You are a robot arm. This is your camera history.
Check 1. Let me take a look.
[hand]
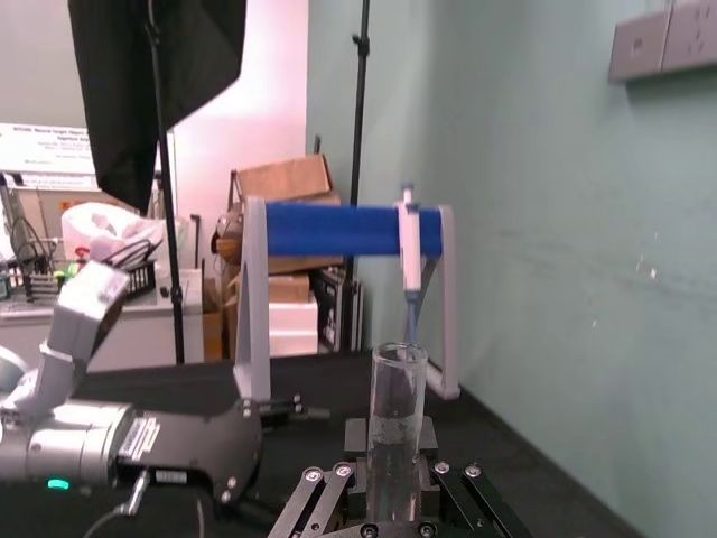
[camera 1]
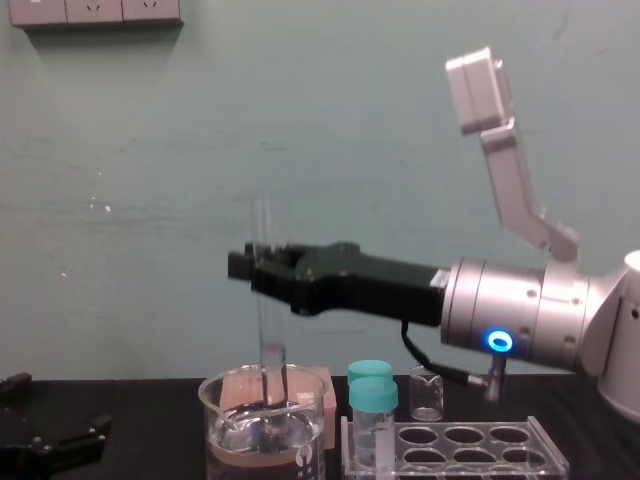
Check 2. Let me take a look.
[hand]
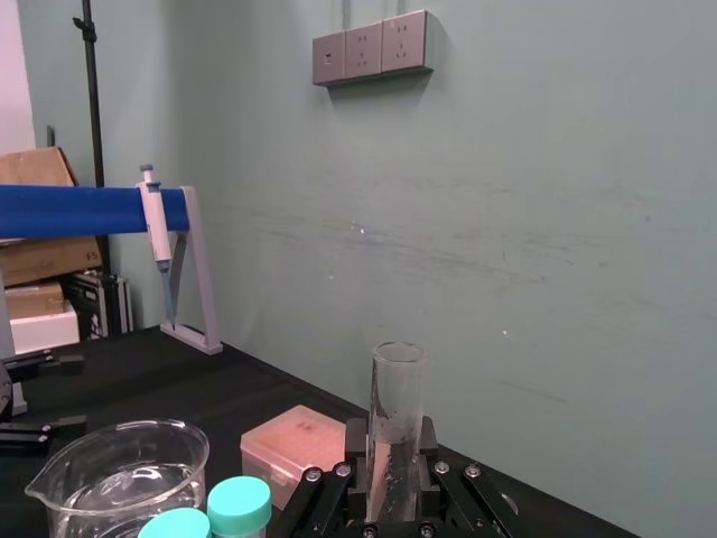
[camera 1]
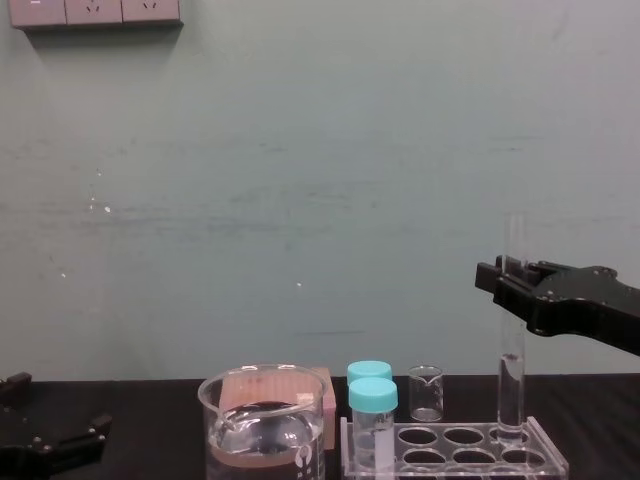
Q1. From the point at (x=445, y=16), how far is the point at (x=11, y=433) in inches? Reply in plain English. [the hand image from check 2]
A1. About 31.1 inches, straight-line.

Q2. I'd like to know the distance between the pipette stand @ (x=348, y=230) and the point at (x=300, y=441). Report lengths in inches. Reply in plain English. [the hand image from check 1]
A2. Somewhere around 10.8 inches.

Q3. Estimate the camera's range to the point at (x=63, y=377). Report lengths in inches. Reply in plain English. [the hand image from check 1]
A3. The camera is 10.1 inches from the point at (x=63, y=377).

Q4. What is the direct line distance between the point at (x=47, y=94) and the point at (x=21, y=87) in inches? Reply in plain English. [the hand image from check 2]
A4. I get 11.1 inches.

